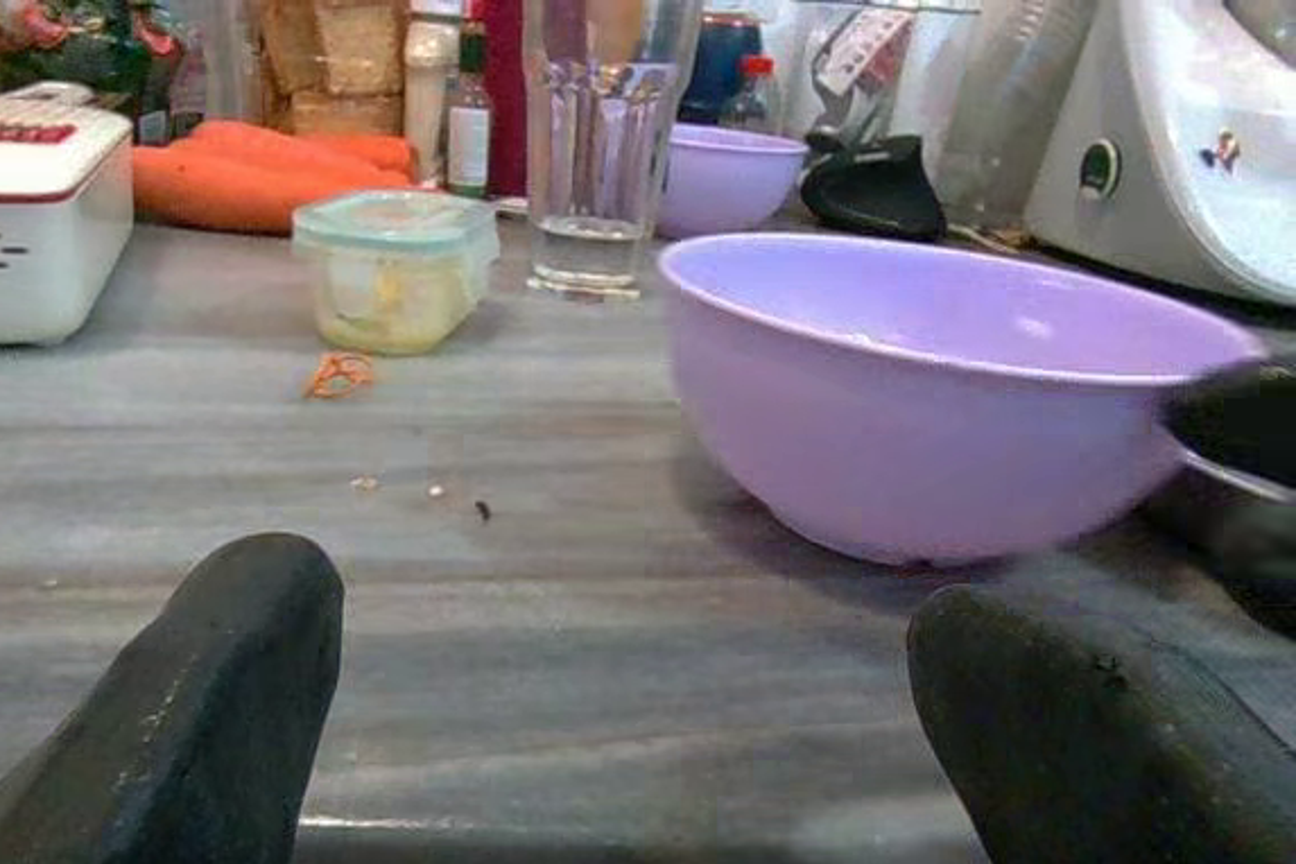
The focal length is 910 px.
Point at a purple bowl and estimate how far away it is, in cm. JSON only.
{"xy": [937, 383], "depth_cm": 17.6}
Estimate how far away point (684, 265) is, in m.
0.244
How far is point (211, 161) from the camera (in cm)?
49.1
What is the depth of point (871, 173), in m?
0.677
